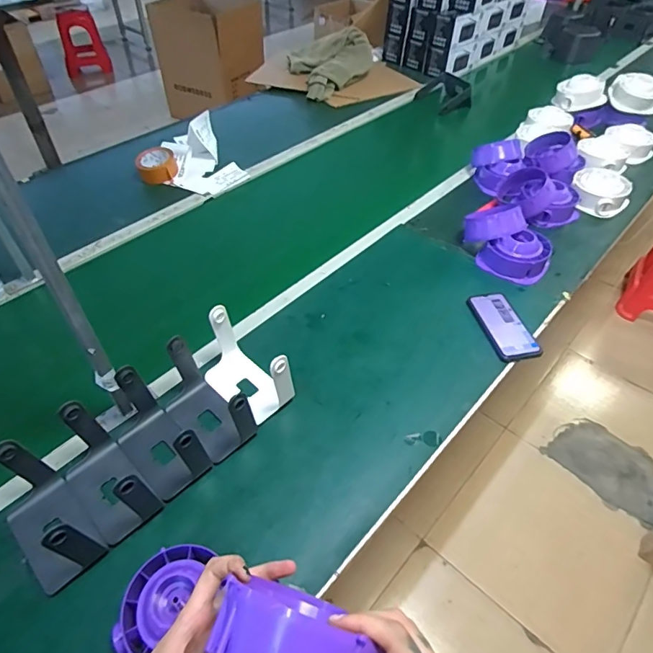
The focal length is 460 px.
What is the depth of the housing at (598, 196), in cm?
114.1
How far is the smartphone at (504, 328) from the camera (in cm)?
86.8
